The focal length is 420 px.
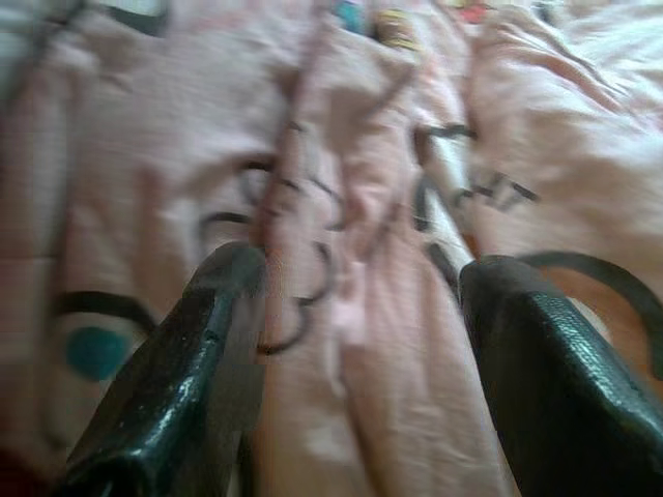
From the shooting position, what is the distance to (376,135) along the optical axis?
0.847ft

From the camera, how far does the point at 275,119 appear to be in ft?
0.746

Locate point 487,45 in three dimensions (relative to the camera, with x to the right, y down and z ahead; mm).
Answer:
(128, -167, 339)

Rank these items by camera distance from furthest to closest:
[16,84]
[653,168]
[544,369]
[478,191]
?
[478,191] → [653,168] → [16,84] → [544,369]

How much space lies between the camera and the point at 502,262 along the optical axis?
92mm

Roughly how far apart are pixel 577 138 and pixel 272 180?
174mm

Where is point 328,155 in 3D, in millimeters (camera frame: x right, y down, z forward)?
(-1, -52, 234)

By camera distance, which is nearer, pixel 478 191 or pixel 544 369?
pixel 544 369

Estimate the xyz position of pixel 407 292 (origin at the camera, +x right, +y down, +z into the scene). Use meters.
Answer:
(0.040, 0.023, 0.217)

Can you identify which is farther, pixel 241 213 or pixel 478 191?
pixel 478 191

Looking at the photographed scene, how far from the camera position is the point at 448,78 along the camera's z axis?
32.2cm

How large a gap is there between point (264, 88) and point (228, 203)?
0.228ft

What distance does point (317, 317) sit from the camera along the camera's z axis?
0.656ft

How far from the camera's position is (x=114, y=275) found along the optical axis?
183mm

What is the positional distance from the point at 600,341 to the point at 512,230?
0.591 ft

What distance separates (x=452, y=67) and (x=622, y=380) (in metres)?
0.325

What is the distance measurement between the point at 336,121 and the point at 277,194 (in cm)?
6.1

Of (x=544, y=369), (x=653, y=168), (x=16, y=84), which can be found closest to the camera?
(x=544, y=369)

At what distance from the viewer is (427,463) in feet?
0.613

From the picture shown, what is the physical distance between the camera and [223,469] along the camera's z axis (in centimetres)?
6.8

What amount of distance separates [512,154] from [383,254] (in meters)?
0.106

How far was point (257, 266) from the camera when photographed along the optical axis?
0.097 meters

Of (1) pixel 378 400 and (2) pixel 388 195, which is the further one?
(2) pixel 388 195
